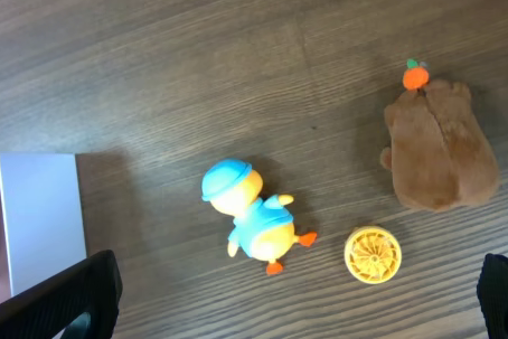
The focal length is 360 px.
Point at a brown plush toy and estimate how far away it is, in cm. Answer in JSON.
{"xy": [438, 156], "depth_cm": 27.3}
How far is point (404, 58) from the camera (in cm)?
36.5
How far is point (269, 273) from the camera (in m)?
0.356
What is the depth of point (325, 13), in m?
0.377
